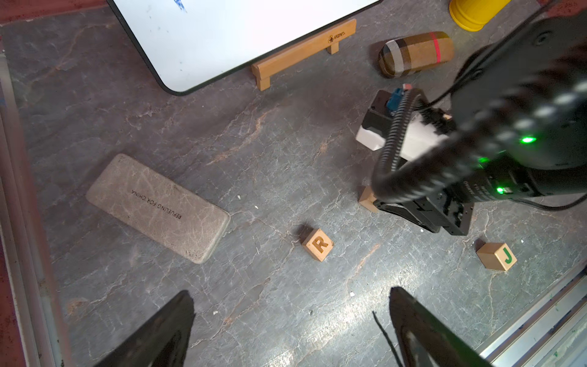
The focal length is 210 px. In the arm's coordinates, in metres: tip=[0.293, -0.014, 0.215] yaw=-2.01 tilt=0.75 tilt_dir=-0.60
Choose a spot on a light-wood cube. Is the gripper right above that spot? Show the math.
Light-wood cube: pixel (496, 255)
Spot straight below the gripper: (271, 261)
Error right in the picture ≈ 0.348 m
Error up in the picture ≈ 0.002 m
Picture right, in the arm's axes = (cos(yaw), sin(yaw)) = (cos(-2.01), sin(-2.01)) = (-0.425, -0.905)
Picture up, in the arm's axes = (-sin(yaw), cos(yaw)) = (0.905, -0.425)
Move = error right × picture right + error up × picture up = 0.348 × (-0.425, -0.905) + 0.002 × (0.905, -0.425) = (-0.146, -0.316) m
Goal = tip + move = (0.293, -0.014) + (-0.146, -0.316) = (0.147, -0.330) m
Distance to move = √((-0.146)² + (-0.316)²) = 0.348 m
Lined up (within 0.02 m)? 0.348 ≥ 0.02, so no
